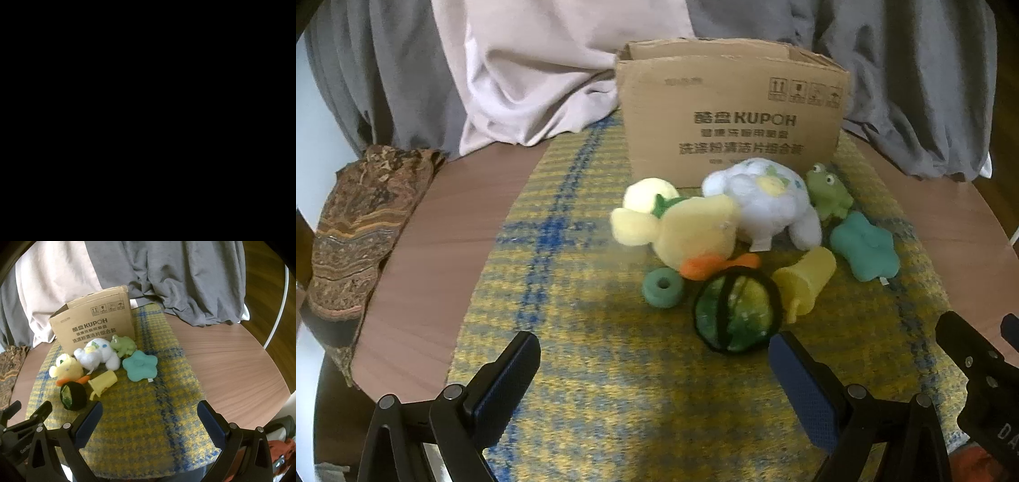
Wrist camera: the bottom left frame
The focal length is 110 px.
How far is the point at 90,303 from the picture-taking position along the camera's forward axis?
0.690 feet

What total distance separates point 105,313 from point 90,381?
16.6 cm

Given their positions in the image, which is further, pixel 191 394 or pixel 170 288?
pixel 170 288

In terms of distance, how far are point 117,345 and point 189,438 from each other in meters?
0.239

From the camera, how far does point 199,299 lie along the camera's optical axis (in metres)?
0.342

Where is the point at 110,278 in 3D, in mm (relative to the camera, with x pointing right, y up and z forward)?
(-172, 403, 367)

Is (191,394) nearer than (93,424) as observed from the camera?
No

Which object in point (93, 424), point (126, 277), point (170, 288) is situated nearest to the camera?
point (93, 424)

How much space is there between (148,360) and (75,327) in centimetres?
21.8

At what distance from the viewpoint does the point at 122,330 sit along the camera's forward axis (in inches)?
11.54

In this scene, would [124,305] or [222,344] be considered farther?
[222,344]

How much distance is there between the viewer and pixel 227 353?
0.968 feet

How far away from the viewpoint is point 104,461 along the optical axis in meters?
0.139

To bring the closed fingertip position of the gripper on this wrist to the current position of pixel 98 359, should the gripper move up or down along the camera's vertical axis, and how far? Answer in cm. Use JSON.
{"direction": "up", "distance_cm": 5.6}

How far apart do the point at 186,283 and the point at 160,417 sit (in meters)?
0.543

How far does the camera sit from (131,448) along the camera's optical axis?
0.158 meters

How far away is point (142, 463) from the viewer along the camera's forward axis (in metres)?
0.139

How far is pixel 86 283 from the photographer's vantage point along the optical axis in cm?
35.4

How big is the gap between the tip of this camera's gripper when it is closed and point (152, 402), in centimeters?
8.7

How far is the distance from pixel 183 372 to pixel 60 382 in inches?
10.72

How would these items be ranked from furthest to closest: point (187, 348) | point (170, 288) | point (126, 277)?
point (170, 288) > point (126, 277) > point (187, 348)

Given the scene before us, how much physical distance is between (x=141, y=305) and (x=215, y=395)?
0.520 meters

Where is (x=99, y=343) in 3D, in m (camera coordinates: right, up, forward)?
(-0.122, 0.060, 0.251)

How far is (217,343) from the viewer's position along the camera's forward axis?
32.4cm

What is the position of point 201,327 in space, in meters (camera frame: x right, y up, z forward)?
(0.199, 0.157, 0.386)

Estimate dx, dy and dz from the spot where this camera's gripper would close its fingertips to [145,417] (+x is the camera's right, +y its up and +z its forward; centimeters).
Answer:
(-0.7, -5.3, 6.3)

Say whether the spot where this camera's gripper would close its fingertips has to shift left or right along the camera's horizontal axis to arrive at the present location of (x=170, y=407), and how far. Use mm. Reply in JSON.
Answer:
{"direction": "right", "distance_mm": 38}
